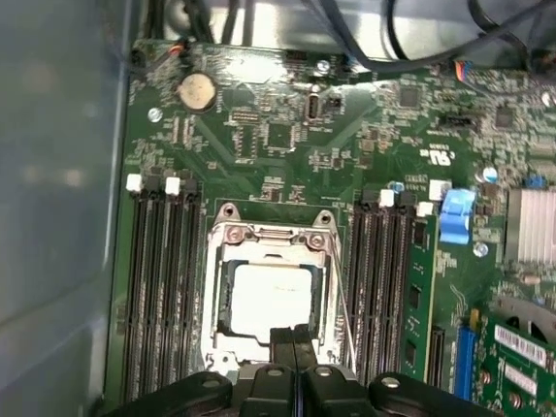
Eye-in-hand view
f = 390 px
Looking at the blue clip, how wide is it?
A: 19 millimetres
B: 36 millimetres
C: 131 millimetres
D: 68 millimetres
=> A
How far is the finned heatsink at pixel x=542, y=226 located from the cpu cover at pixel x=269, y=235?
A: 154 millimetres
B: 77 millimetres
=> A
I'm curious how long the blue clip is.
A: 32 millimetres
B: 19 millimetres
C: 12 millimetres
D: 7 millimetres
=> A
